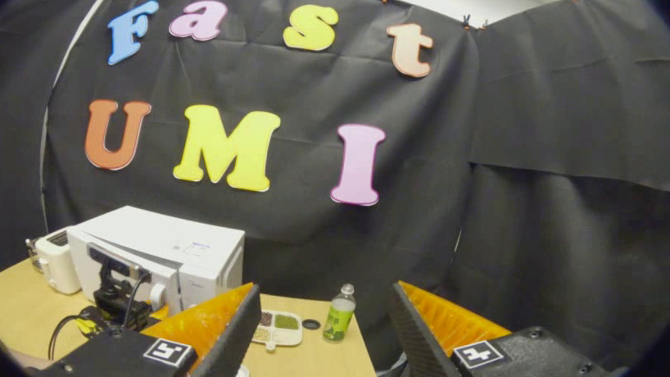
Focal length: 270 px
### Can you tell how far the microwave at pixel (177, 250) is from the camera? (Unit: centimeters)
~49.6 cm

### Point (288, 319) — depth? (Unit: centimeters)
~65.0 cm

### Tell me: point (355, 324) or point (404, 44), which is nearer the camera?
point (355, 324)

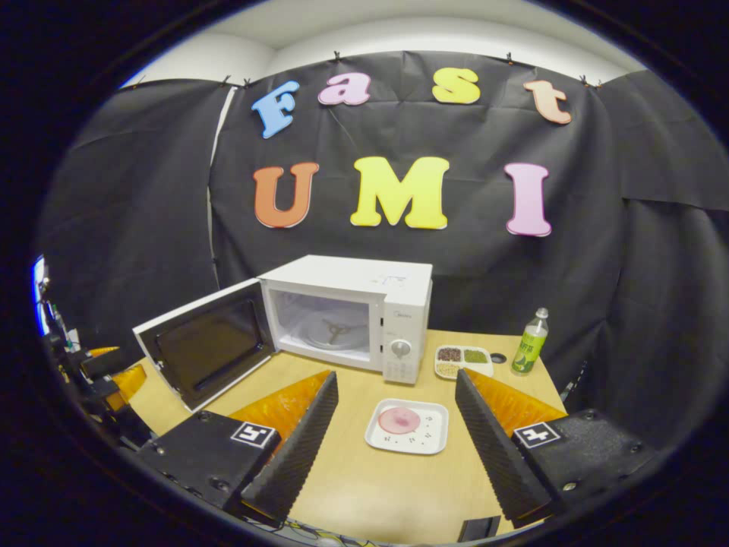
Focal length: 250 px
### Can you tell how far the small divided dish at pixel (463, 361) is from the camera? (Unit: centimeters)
~57.5 cm

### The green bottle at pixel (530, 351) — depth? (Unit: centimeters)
~45.7 cm

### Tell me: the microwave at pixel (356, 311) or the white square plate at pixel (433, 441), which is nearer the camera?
the white square plate

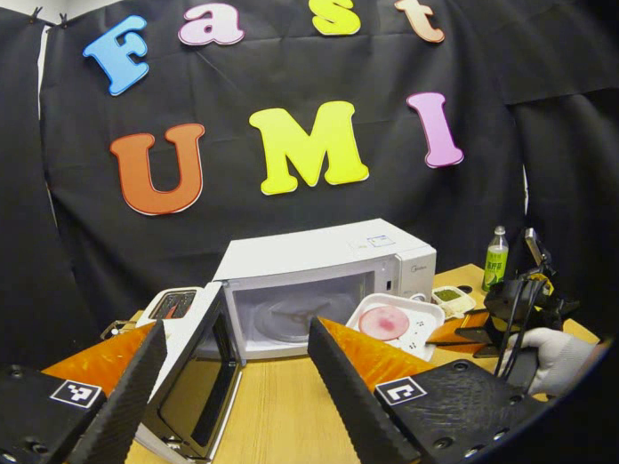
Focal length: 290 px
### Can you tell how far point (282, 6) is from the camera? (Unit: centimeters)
~65.9 cm

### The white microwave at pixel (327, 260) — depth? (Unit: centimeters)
~48.2 cm

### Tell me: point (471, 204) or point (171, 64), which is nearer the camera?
point (171, 64)

